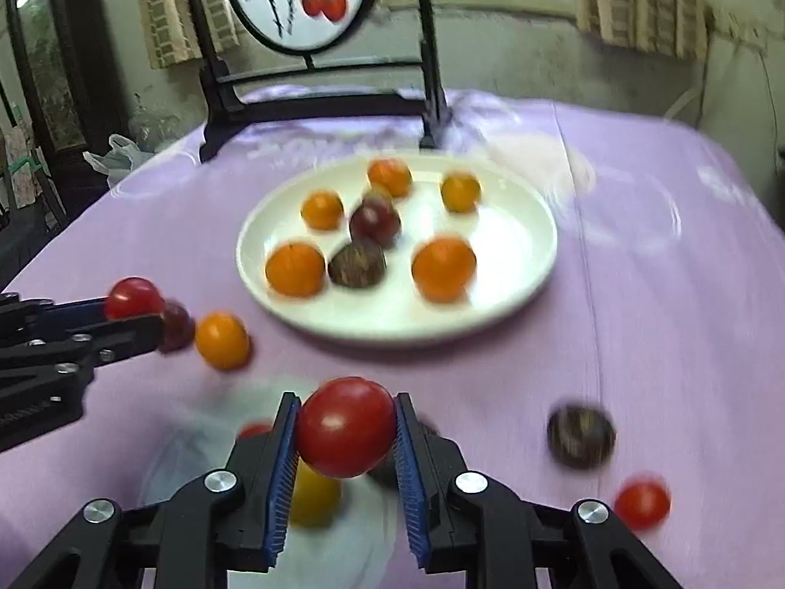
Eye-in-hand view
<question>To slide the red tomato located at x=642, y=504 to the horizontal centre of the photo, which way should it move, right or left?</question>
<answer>left</answer>
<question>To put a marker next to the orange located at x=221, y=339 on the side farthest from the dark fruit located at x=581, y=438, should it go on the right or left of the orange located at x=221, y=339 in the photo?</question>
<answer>left</answer>
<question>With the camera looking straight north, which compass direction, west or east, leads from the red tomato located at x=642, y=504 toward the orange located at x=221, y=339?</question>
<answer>west</answer>
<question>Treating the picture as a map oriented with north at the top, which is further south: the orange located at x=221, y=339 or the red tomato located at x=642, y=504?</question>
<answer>the red tomato</answer>
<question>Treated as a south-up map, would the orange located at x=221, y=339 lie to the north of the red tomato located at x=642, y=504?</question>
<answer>no</answer>
